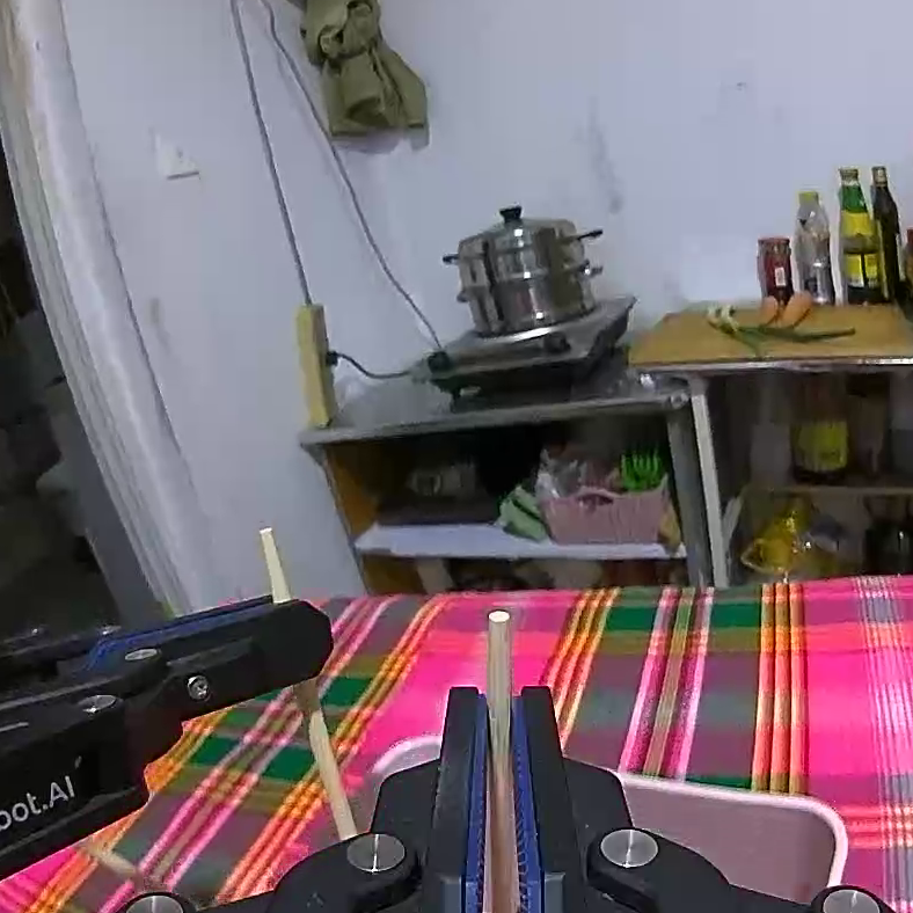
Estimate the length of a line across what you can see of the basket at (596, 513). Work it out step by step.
True size ≈ 21.3 cm
Opposite edges: (545, 522), (667, 511)
Apparent size = √((667 − 545)² + (522 − 511)²) = 122 px
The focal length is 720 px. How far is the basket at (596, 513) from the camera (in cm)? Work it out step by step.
Distance from the camera = focal length × true size ÷ apparent size = 720 × 21.3 ÷ 122 = 125.7 cm
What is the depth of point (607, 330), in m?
1.172
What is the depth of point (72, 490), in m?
2.165
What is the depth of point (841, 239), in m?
1.156
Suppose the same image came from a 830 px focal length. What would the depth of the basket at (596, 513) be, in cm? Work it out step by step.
Distance from the camera = focal length × true size ÷ apparent size = 830 × 21.3 ÷ 122 = 144.9 cm
